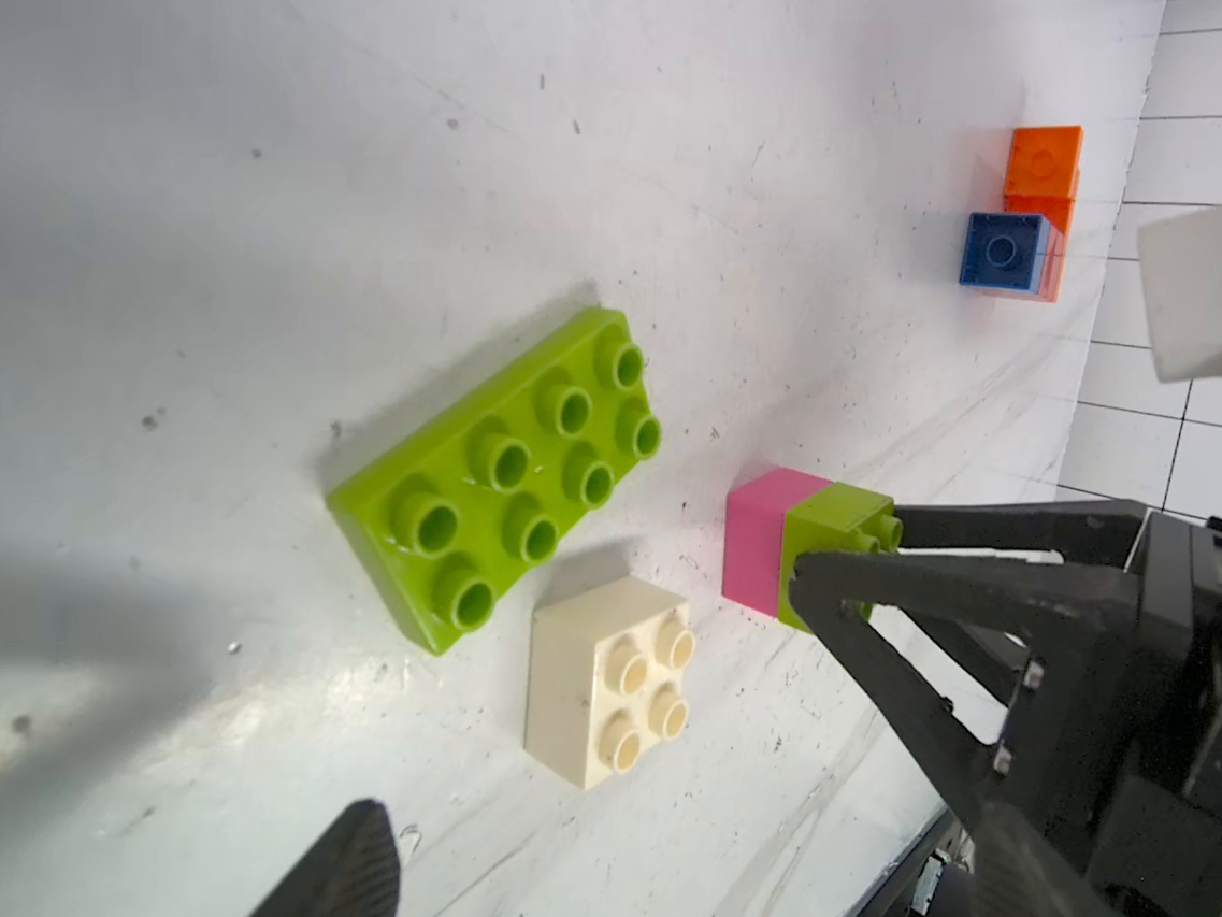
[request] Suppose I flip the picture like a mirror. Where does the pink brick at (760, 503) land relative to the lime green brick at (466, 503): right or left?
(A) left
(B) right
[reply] A
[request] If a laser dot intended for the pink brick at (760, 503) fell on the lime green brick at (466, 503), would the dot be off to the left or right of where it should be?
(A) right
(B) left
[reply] B
